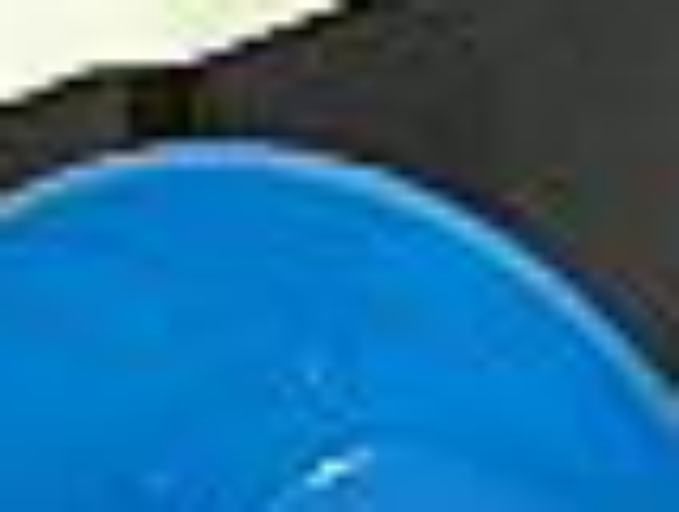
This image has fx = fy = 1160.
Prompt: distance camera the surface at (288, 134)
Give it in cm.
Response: 60.0 cm

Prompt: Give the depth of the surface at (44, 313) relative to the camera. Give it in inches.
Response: 7.4 in

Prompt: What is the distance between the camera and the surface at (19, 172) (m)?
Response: 0.640 m

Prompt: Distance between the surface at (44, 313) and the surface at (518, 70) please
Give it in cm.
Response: 32.3 cm

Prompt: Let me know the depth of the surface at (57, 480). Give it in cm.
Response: 20.0 cm

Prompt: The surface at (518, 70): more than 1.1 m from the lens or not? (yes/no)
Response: no

